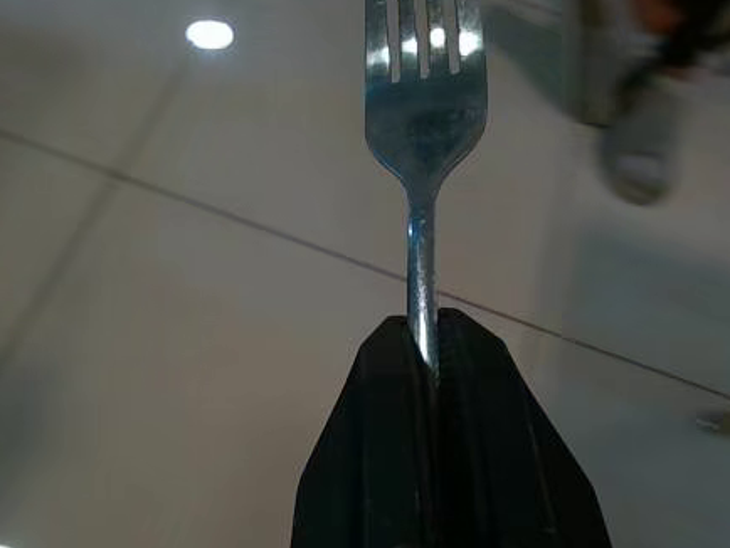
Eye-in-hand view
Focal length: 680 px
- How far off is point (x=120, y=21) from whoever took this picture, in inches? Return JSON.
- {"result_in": 38.4}
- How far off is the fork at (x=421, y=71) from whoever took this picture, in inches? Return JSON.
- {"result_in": 4.9}
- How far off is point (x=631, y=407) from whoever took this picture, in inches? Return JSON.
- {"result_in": 34.0}
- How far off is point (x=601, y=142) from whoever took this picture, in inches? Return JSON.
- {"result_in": 39.3}
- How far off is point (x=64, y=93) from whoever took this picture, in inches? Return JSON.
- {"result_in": 36.1}
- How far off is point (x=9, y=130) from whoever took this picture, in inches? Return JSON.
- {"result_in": 34.9}
